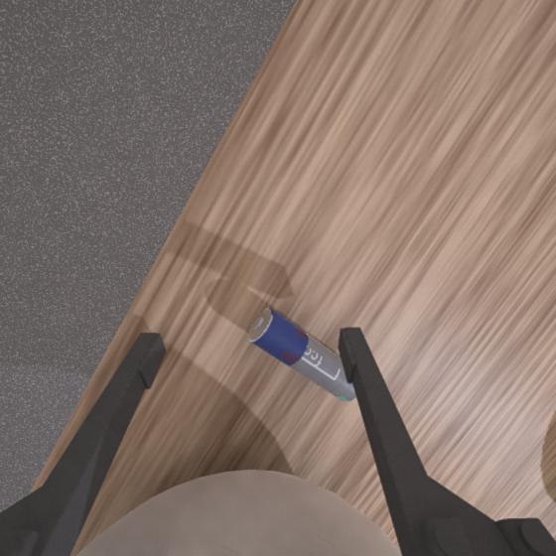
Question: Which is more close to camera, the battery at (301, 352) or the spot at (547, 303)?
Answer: The battery at (301, 352).

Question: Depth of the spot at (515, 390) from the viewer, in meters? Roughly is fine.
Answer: 0.15 m.

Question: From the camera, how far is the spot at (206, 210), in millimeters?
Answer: 93 mm.

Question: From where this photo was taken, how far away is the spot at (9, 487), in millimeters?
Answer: 920 mm.

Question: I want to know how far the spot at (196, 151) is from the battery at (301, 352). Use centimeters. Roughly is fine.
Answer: 81 cm.

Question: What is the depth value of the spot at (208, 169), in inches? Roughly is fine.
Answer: 4 in.

